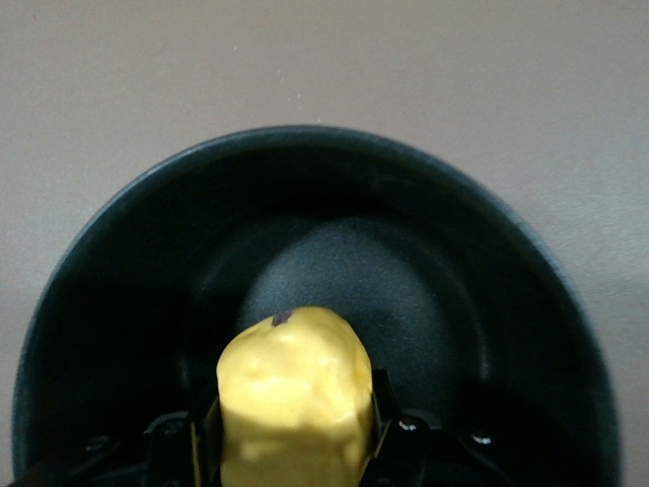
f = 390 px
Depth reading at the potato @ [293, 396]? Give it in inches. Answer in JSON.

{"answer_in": 4.9}

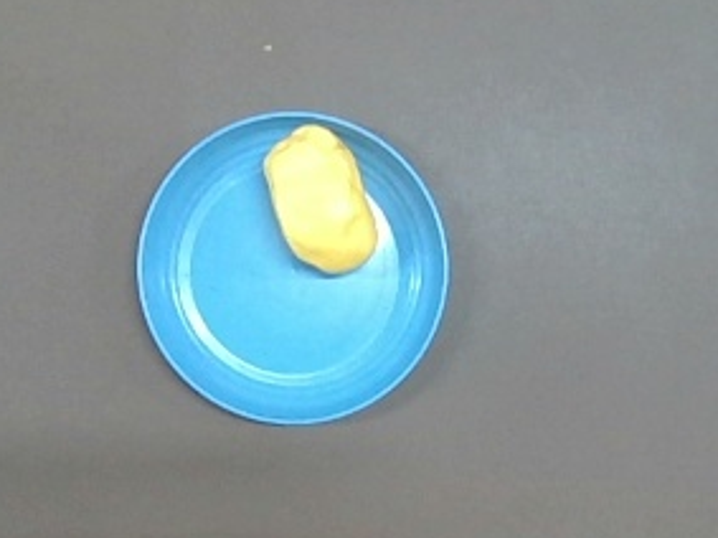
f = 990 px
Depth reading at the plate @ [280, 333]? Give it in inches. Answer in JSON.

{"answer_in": 25.2}

